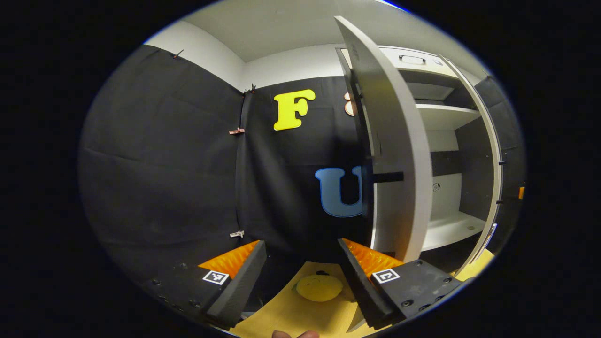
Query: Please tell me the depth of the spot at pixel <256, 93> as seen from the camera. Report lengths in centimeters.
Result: Depth: 97.8 cm.
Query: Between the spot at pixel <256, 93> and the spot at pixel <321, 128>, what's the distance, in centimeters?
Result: I'd say 61.5 cm.
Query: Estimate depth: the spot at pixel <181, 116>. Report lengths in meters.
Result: 0.507 m from the camera.
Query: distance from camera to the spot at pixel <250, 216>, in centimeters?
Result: The spot at pixel <250, 216> sits about 88.2 cm away.
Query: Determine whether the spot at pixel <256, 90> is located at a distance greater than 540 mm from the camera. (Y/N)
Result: Y
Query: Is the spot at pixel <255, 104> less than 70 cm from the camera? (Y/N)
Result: N
